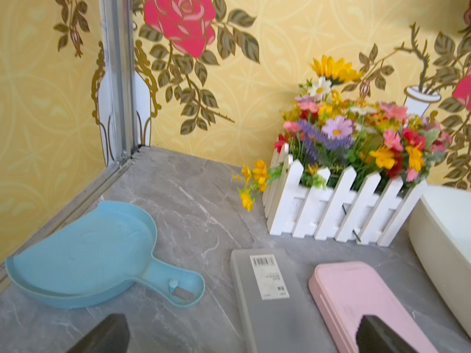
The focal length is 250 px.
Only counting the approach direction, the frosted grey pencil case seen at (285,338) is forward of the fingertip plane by 9.1 centimetres.
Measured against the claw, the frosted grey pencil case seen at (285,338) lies right.
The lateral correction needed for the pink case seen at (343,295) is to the right.
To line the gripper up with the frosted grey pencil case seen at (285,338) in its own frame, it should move 4.5 centimetres to the right and 14.3 centimetres down.
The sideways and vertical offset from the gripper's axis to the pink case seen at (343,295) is 11.8 centimetres to the right and 14.2 centimetres down.
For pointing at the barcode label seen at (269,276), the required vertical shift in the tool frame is down.
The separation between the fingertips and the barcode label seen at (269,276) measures 20.4 centimetres.
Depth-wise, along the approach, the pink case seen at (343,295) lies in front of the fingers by 13.9 centimetres.
